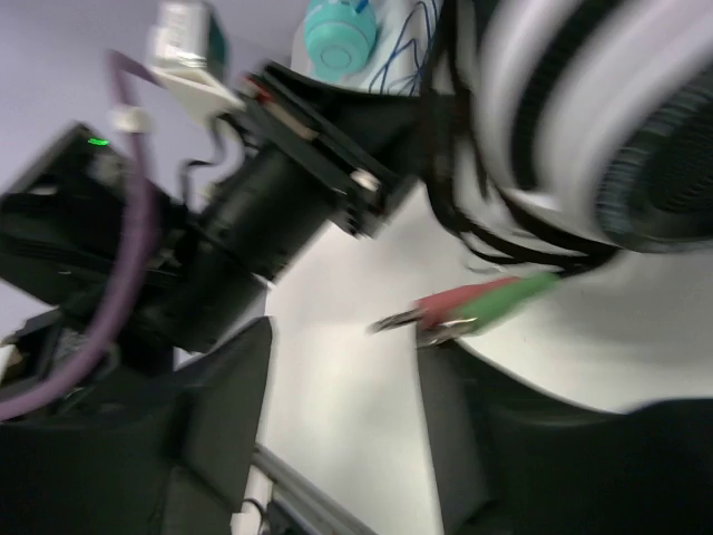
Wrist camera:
[request] Is it the case that point (261, 167) lies farther from the camera than point (176, 380)?
1: Yes 2: No
[reply] 1
[request] Range to point (550, 117)?
1: 28 centimetres 2: 10 centimetres 3: 16 centimetres
[reply] 2
[request] In this picture, how far from the camera is point (550, 161)?
1: 46 centimetres 2: 10 centimetres 3: 97 centimetres 4: 22 centimetres
[reply] 2
[request] Looking at this photo, what's the depth of point (474, 366)?
1: 6 centimetres 2: 10 centimetres 3: 16 centimetres 4: 4 centimetres
[reply] 2
[request] What is the depth value of point (269, 212)?
1: 22 centimetres 2: 48 centimetres
[reply] 1
[request] Estimate the distance from the camera to point (245, 217).
1: 10 centimetres 2: 5 centimetres 3: 46 centimetres 4: 22 centimetres
[reply] 4
[request] dist point (176, 380) to point (474, 366)?
1: 3 centimetres 2: 7 centimetres 3: 2 centimetres 4: 4 centimetres
[reply] 2
[request] Can you measure point (550, 161) to point (261, 167)?
1: 29 centimetres 2: 15 centimetres 3: 4 centimetres 4: 8 centimetres
[reply] 2
